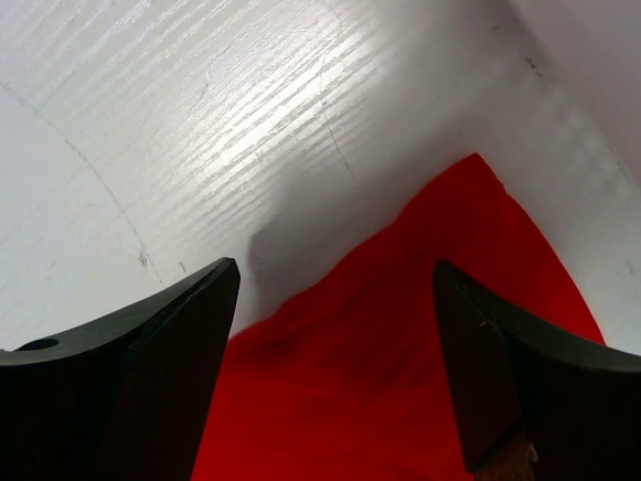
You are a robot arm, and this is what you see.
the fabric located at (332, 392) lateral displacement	Left by 2 millimeters.
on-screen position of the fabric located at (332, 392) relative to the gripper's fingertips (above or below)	Below.
